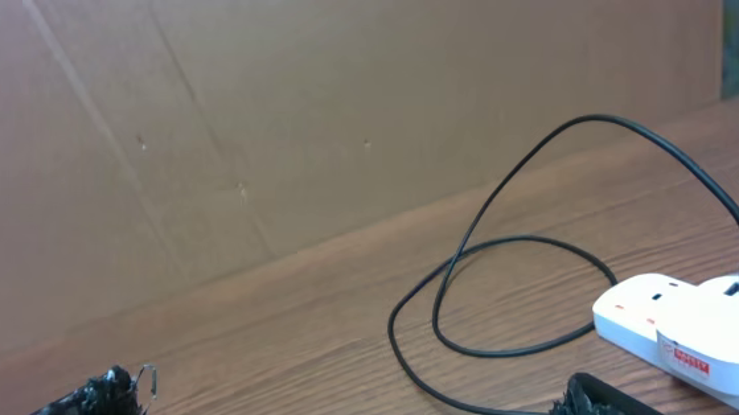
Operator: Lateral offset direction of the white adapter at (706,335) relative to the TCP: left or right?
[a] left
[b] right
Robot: b
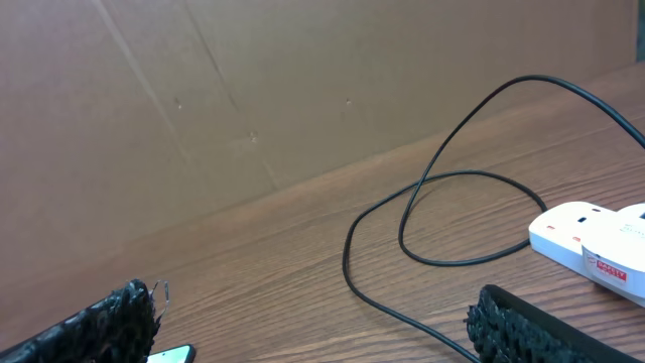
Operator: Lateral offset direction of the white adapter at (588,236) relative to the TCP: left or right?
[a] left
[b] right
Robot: b
